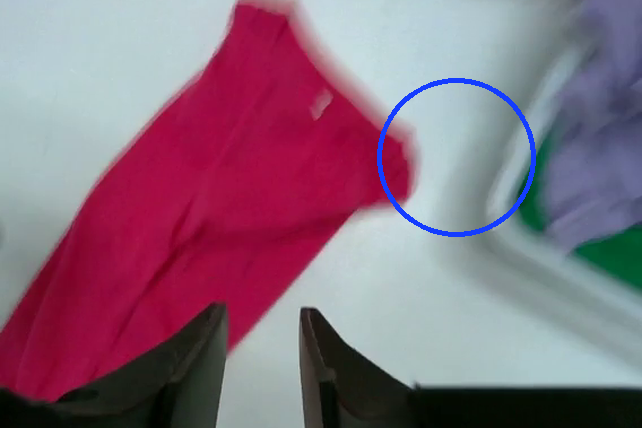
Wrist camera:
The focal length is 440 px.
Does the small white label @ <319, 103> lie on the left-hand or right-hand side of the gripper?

My answer: right.

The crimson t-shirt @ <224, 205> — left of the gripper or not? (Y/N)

Y

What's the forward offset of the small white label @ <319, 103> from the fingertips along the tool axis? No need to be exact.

316 millimeters or so.

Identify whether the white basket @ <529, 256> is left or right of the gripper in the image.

It's right for the white basket @ <529, 256>.

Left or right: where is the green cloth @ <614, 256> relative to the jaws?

Pretty sure it's right.

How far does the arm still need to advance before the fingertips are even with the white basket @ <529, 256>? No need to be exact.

165 millimeters or so.

